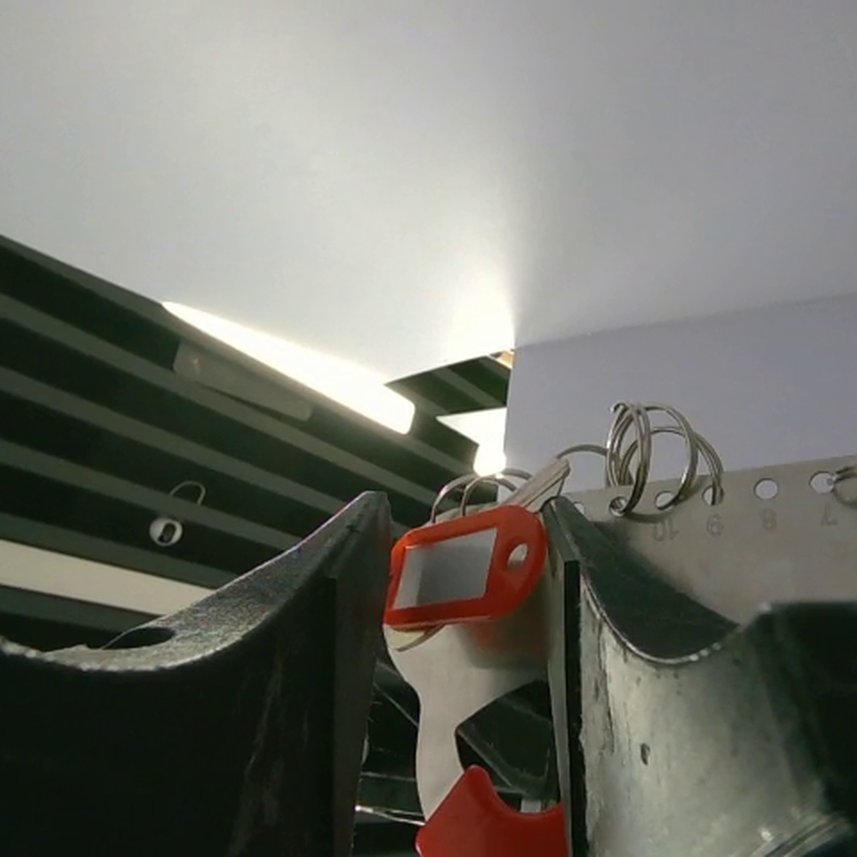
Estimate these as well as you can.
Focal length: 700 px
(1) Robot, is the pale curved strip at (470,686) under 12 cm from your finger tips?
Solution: yes
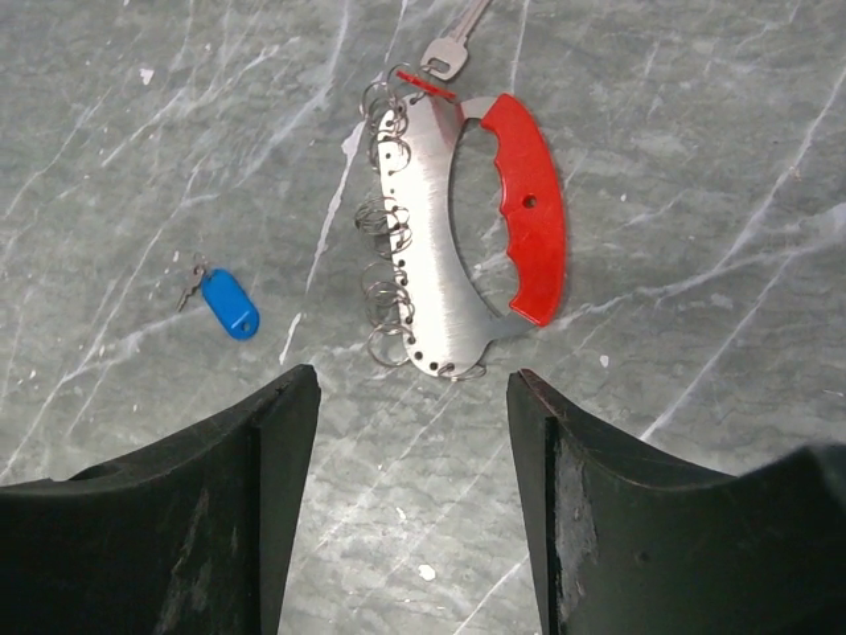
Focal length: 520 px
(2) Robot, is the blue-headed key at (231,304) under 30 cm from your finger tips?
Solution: yes
